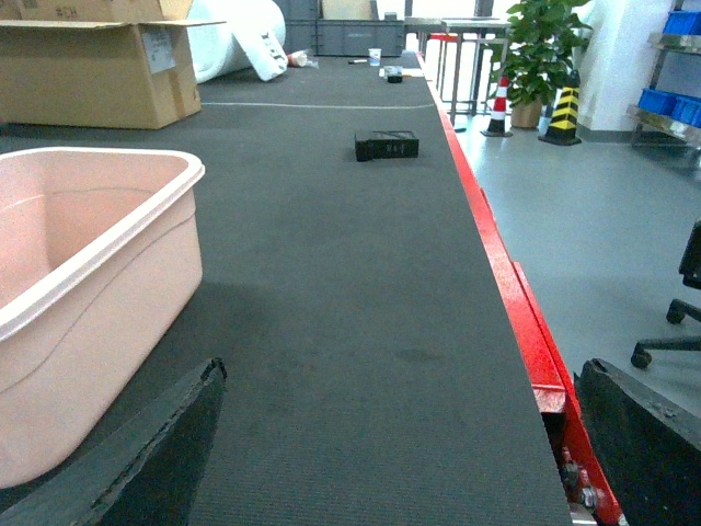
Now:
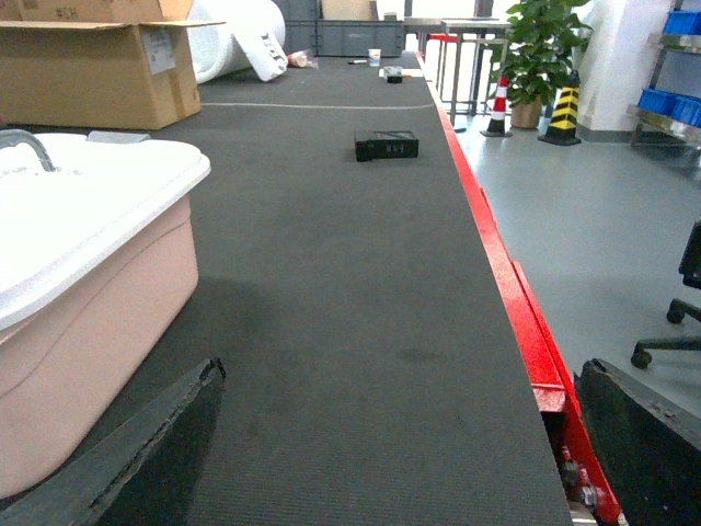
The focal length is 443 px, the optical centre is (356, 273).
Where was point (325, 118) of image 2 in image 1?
[326, 118]
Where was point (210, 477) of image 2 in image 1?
[210, 477]
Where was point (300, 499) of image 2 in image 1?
[300, 500]
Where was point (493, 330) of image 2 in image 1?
[493, 331]
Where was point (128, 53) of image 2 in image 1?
[128, 52]
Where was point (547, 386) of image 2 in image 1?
[547, 387]
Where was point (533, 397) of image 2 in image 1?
[534, 398]
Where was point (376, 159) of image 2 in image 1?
[376, 159]
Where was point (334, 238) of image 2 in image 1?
[334, 238]
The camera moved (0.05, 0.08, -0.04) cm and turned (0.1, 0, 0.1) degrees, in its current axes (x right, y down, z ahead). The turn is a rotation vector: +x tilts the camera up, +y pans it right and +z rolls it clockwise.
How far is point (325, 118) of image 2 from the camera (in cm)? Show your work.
In image 1: (326, 118)
Lens distortion: small
Corrected for the turn = (326, 118) rotated by (-0.1, 0, -0.1) degrees = (326, 119)
Shift in x = 326 - 325 = 1 px, too small to triangulate
Depth ≈ 128.1 cm
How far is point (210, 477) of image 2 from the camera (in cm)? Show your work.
In image 1: (210, 477)
Lens distortion: small
Corrected for the turn = (210, 477) rotated by (-0.1, 0, -0.1) degrees = (210, 478)
Shift in y = 478 - 477 = 1 px, too small to triangulate
Depth ≈ 31.0 cm
